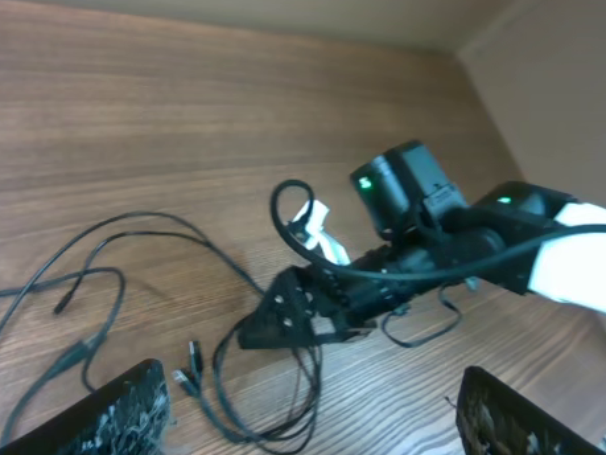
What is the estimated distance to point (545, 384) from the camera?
0.662 metres

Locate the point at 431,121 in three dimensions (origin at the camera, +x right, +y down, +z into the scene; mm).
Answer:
(243, -201, 804)

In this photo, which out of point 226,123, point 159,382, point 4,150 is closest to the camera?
point 159,382

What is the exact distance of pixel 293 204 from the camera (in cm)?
55.8

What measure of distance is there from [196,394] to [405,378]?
0.870ft

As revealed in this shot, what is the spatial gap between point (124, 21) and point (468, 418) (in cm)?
60.1

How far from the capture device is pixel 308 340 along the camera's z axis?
1.137 feet

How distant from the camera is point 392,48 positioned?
2.757 ft

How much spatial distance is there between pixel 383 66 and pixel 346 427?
2.053ft

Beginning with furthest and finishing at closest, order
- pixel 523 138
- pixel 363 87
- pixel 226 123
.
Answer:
pixel 523 138 > pixel 363 87 > pixel 226 123

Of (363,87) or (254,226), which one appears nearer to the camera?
(254,226)

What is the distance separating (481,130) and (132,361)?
0.794 metres

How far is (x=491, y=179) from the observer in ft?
2.719

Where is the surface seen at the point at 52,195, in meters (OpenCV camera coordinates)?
(-0.240, -0.031, 0.417)

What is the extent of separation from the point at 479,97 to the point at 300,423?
2.647 ft

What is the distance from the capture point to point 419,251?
35.0 centimetres

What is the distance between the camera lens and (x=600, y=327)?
809mm

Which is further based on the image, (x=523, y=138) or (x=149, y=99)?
(x=523, y=138)

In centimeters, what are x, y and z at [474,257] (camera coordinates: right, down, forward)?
(12.5, 2.2, 30.7)

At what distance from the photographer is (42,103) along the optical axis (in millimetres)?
451

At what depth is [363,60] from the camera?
0.773 meters

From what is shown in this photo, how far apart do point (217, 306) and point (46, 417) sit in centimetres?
17.2

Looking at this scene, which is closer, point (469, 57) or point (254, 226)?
point (254, 226)
